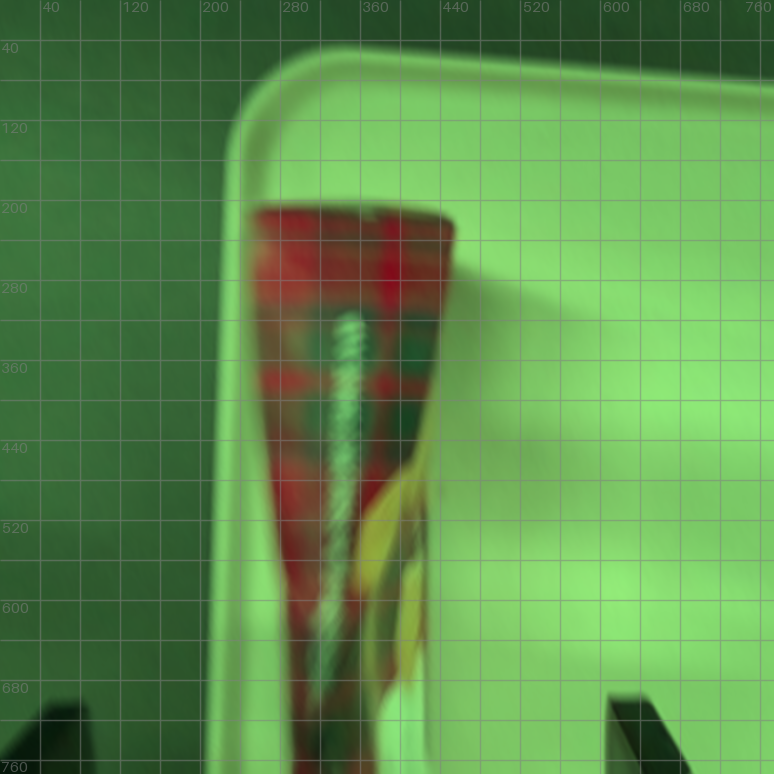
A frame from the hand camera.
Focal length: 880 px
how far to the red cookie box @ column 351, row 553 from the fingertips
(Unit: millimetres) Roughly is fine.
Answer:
Roughly 29 mm.
